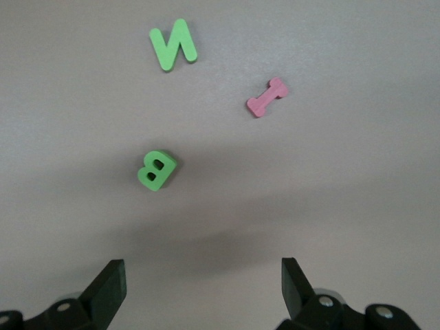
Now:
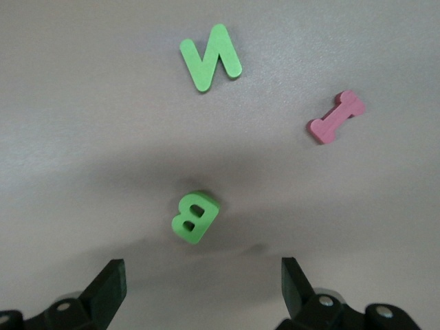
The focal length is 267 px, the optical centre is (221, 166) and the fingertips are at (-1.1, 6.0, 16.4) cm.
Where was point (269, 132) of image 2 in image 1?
[217, 106]
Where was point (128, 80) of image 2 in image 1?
[107, 57]
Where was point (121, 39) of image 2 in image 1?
[102, 24]
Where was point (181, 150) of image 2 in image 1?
[147, 116]
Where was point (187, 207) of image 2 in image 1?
[150, 161]
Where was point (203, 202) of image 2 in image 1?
[163, 158]
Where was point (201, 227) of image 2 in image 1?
[161, 177]
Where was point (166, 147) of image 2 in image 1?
[136, 113]
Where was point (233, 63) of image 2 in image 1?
[190, 50]
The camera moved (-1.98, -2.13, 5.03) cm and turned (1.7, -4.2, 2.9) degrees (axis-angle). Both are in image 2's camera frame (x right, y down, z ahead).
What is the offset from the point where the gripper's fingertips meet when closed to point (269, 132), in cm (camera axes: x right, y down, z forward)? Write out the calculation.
Match in image 1: (217, 106)
Lens distortion: small
With the camera's turn undone = (217, 106) rotated by (-1.7, 4.2, -2.9) degrees = (234, 114)
Parallax in x = 234 − 269 = -35 px
Pixels from centre = 234 − 221 = 13 px
Depth = (focal length × move right − pixels from centre × move ahead) ÷ parallax = (267 × (-1.98) − 13 × 5.03) ÷ (-35) = (-528.66 − 65.39) ÷ (-35) = -594.05 ÷ (-35) = 17.0 cm
Right of the camera = (x − centre x) × depth ÷ focal length = (269 − 221) × 17.0 ÷ 267 = 3.1 cm
Down from the camera = (y − centre y) × depth ÷ focal length = (132 − 166) × 17.0 ÷ 267 = -2.2 cm
From the fingertips = (right, down, depth) − fingertips = (3.1, -2.2, 17.0) − (-1.1, 6.0, 16.4) = (4.2, -8.2, 0.6) cm
Between the fingers? no
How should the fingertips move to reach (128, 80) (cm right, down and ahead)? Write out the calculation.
Match in image 1: (107, 57)
Lens distortion: small
With the camera's turn undone = (107, 57) rotated by (-1.7, 4.2, -2.9) degrees = (126, 74)
Parallax in y = 74 − 80 = -6 px, too small to triangulate
Depth by eye ≈ 16.6 cm
Right of the camera = (x − centre x) × depth ÷ focal length = (128 − 221) × 16.6 ÷ 267 = -5.8 cm
Down from the camera = (y − centre y) × depth ÷ focal length = (80 − 166) × 16.6 ÷ 267 = -5.3 cm
From the fingertips = (right, down, depth) − fingertips = (-5.8, -5.3, 16.6) − (-1.1, 6.0, 16.4) = (-4.7, -11.3, 0.2) cm
Between the fingers? no
